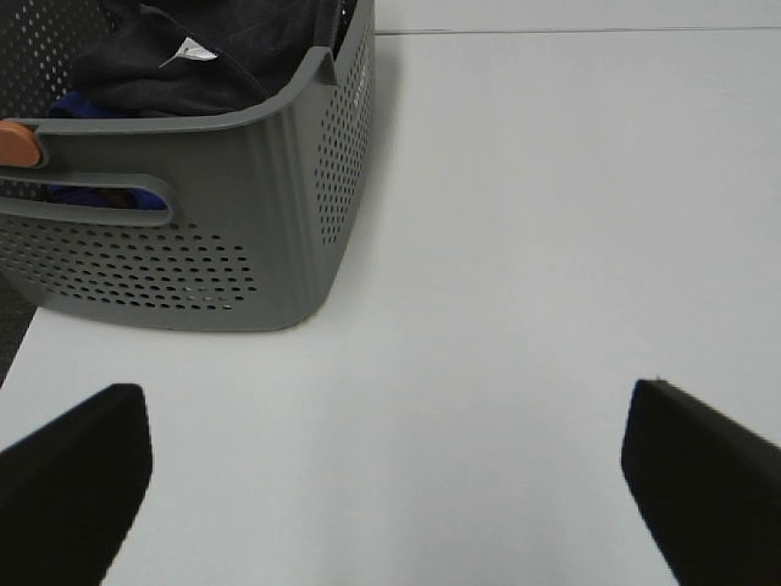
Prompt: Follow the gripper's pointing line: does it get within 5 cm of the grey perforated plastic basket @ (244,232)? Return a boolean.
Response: False

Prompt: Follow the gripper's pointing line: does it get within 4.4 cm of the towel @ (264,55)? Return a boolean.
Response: False

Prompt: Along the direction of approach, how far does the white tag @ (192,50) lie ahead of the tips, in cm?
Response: Around 34.3 cm.

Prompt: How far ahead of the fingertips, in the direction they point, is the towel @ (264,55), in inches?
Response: Around 14.4 in.

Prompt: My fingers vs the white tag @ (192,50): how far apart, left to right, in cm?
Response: Left 13.0 cm.

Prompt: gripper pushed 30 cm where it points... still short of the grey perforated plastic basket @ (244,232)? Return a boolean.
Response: False

